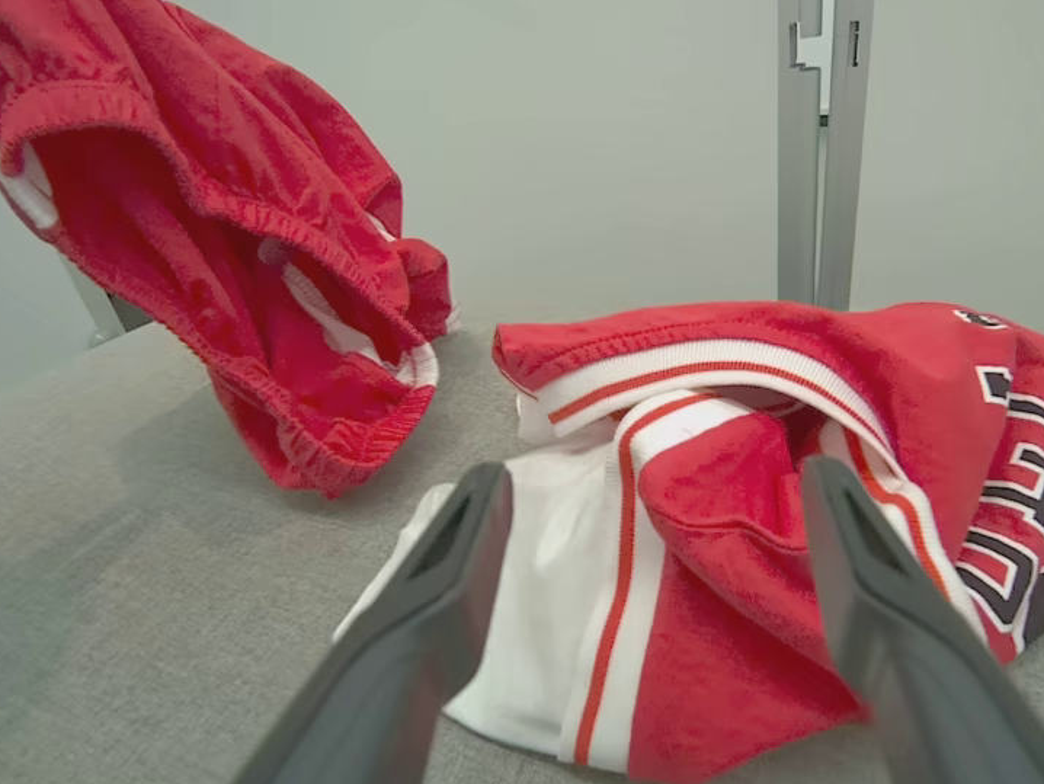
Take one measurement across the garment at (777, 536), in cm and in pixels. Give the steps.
Actual size ≈ 12.0 cm
Edges: (776, 744), (780, 302)
Size in the image = √((780 - 776)² + (744 - 302)²) = 442 px
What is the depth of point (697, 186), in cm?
72.5
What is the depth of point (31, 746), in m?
0.224
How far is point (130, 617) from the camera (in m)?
0.264
